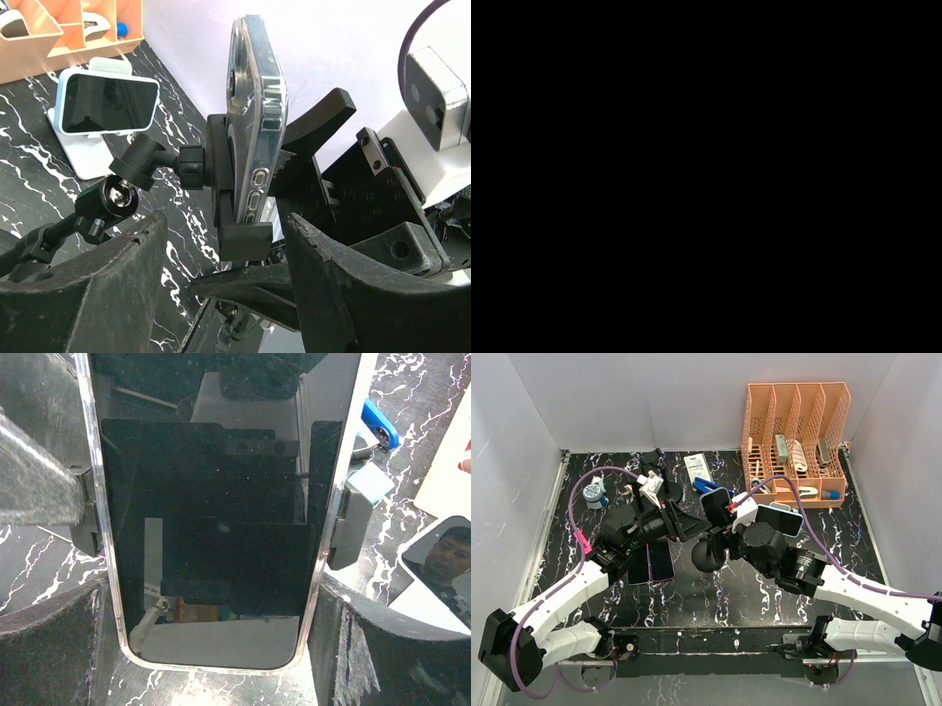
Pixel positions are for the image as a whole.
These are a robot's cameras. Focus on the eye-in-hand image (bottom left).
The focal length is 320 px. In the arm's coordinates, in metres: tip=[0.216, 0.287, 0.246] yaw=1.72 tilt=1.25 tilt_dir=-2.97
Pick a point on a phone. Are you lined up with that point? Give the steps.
Phone: pixel (213, 484)
Where the gripper would land, going straight down: (215, 570)
Gap right in the image ≈ 0.007 m
Gap up in the image ≈ 0.011 m
Image right, in the arm's axes = (cos(yaw), sin(yaw)) = (cos(1.72), sin(1.72)) = (-0.149, 0.989)
Image up, in the arm's axes = (-sin(yaw), cos(yaw)) = (-0.989, -0.149)
Move = gap right · image right + gap up · image up = 0.007 · (-0.149, 0.989) + 0.011 · (-0.989, -0.149) = (-0.012, 0.005) m
Goal = tip + move = (0.216, 0.287) + (-0.012, 0.005) = (0.204, 0.292) m
Length of the move = √((-0.012)² + 0.005²) = 0.013 m
Lined up (within 0.02 m)? 0.013 < 0.02, so yes
